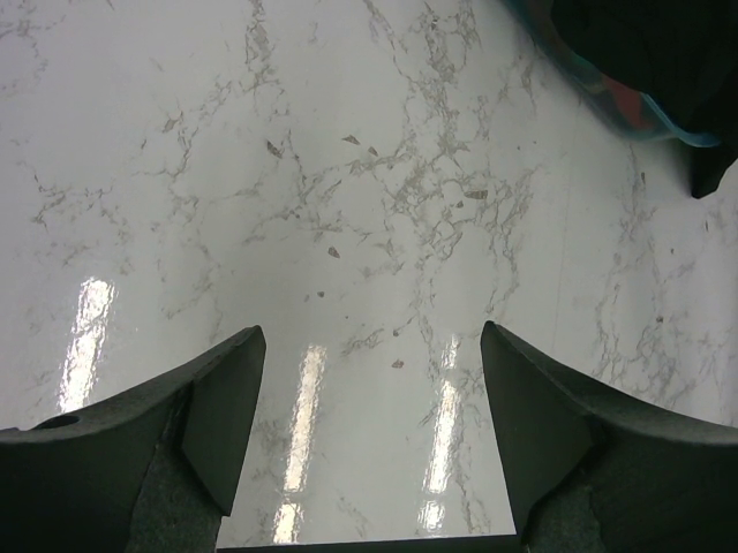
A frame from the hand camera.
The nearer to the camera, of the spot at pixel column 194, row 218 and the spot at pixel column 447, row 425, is the spot at pixel column 194, row 218.
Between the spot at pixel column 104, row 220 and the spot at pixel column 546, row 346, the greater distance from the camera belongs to the spot at pixel column 546, row 346.
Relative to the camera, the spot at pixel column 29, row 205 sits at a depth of 26.8 centimeters.
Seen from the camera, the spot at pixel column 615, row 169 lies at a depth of 48.9 centimeters.
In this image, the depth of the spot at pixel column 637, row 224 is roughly 50.1 centimeters.
